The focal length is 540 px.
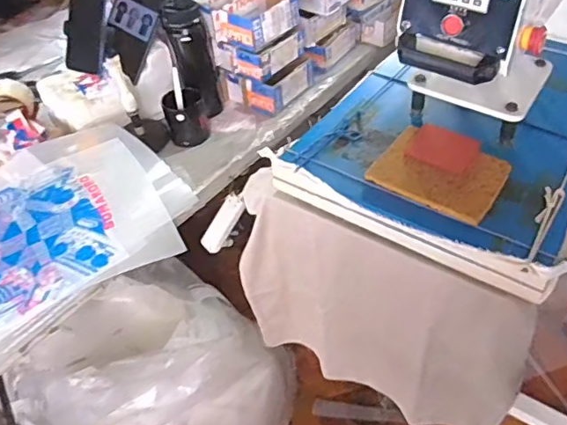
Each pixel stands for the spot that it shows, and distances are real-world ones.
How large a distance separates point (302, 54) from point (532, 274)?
2.657 ft

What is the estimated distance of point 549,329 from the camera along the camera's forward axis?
1.63 meters

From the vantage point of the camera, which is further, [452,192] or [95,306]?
[95,306]

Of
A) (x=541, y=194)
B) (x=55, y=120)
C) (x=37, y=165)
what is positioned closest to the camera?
(x=541, y=194)

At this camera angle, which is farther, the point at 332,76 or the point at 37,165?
the point at 332,76

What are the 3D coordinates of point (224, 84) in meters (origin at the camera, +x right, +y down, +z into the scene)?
(-0.134, -0.299, 1.263)

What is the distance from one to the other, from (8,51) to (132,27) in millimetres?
598

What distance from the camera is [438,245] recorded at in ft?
2.28

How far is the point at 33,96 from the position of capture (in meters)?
1.28

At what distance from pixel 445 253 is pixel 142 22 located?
0.85 metres

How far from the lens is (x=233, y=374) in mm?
1186

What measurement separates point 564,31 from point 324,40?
0.57 meters

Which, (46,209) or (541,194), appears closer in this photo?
(541,194)

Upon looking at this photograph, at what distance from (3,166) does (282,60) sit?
576 millimetres

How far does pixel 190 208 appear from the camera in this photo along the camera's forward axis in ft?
3.51

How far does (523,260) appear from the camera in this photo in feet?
2.09

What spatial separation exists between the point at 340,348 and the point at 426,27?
0.61 m

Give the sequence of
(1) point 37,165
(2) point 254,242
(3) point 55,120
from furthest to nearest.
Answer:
1. (3) point 55,120
2. (1) point 37,165
3. (2) point 254,242

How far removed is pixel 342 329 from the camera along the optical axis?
99.0 cm

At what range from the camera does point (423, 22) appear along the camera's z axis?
661 millimetres

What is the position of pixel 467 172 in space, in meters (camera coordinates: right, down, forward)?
(0.262, -0.057, 0.746)

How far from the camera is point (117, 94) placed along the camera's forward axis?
45.63 inches

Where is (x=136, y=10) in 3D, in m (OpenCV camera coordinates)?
(-0.322, -0.451, 1.204)
